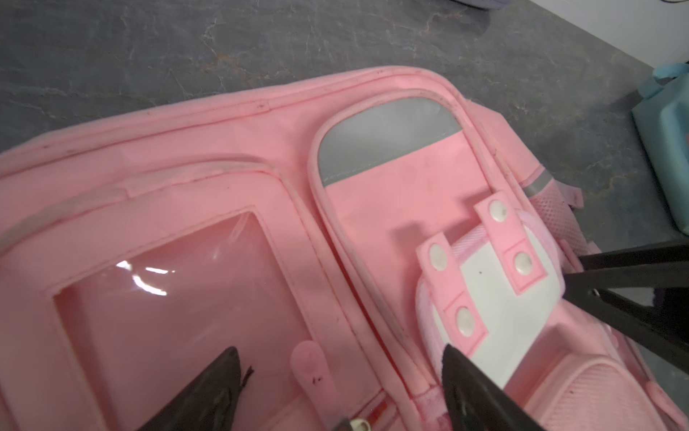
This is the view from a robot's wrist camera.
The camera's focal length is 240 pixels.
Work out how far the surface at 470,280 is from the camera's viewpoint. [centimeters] 13.2
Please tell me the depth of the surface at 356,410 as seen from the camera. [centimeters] 9.8
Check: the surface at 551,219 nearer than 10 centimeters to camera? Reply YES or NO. NO
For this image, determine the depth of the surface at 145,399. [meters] 0.088
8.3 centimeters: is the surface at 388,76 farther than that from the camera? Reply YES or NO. YES
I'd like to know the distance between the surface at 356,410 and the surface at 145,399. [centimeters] 8.0
